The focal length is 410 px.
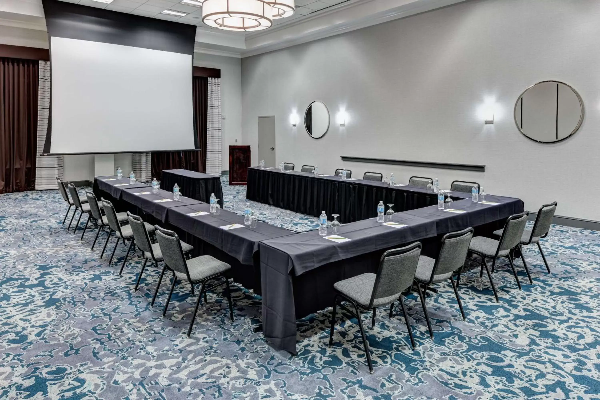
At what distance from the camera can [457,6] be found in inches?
307

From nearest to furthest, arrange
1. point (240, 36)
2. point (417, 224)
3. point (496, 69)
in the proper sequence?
1. point (417, 224)
2. point (496, 69)
3. point (240, 36)

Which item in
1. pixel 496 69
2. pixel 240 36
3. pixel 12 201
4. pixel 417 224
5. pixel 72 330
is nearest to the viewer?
pixel 72 330

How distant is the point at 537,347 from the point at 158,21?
11.0 metres

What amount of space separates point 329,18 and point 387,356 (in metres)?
8.76

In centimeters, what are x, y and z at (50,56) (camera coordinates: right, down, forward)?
(-557, -321, 924)

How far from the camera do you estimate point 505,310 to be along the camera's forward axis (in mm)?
3732

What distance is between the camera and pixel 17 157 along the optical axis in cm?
1030

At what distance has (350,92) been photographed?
10047 millimetres

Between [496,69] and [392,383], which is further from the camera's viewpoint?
[496,69]

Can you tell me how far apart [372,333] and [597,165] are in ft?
17.6

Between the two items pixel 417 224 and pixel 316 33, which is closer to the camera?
pixel 417 224

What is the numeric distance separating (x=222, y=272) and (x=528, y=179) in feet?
19.6

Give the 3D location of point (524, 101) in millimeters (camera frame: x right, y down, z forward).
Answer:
(3844, -1687, 7074)

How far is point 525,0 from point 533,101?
167 centimetres

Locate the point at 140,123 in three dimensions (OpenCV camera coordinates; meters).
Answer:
(-4.18, -2.01, 10.82)

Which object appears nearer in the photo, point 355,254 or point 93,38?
point 355,254

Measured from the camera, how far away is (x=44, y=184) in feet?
34.6

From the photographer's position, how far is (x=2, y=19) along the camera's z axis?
9.50 meters

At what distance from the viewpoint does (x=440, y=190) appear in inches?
245

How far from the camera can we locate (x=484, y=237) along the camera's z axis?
4.55m

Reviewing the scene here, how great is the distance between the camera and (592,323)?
3.48 metres

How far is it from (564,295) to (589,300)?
0.68 feet
